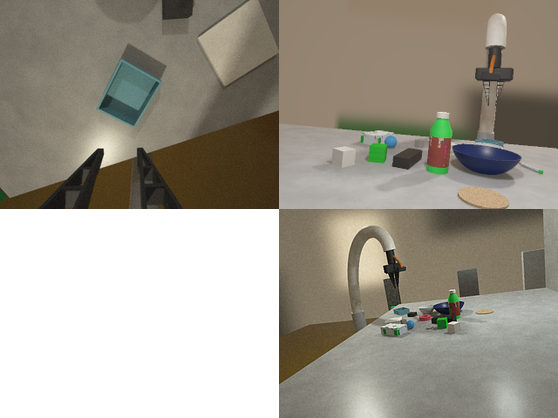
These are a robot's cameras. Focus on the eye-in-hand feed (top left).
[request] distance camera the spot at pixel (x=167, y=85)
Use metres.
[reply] 0.263
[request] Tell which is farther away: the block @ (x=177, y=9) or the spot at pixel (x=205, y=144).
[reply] spot at pixel (x=205, y=144)
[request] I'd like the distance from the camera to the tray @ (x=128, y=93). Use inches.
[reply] 10.5
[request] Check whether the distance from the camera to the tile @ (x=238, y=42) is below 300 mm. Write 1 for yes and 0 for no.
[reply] 1
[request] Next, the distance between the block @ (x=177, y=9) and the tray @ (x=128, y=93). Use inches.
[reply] 5.7
